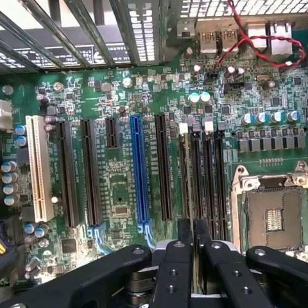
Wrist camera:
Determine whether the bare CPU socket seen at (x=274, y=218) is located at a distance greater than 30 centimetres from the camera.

nope

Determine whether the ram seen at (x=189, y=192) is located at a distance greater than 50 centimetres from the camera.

nope

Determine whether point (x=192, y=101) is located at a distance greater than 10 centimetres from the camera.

yep

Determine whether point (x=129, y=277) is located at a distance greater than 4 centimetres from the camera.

yep

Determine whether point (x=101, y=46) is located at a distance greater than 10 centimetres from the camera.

yep

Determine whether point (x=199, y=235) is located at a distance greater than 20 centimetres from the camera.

nope

